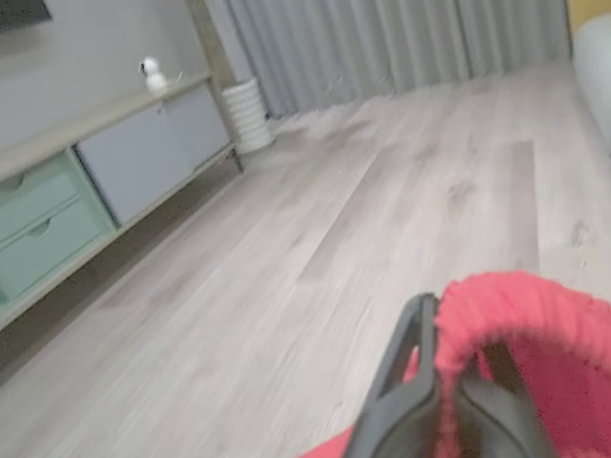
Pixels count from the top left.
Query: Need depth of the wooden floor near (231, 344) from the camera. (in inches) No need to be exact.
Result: 60 inches
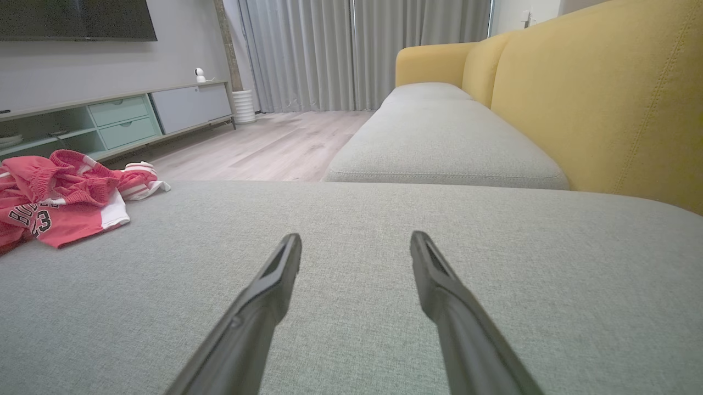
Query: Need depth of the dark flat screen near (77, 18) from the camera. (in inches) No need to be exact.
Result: 67 inches
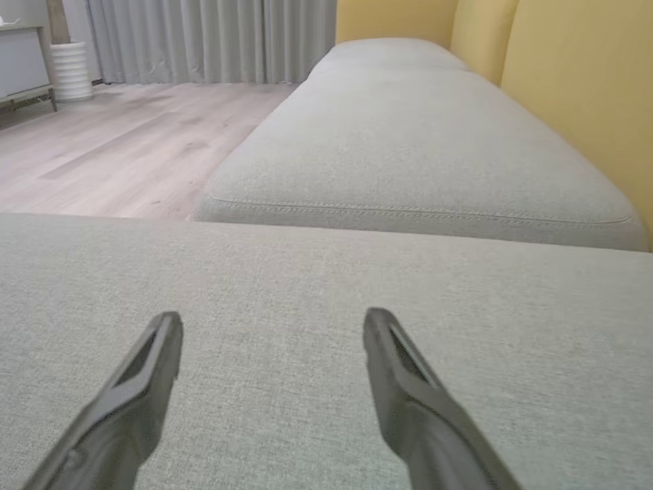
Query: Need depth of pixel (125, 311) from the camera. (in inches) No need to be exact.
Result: 10 inches
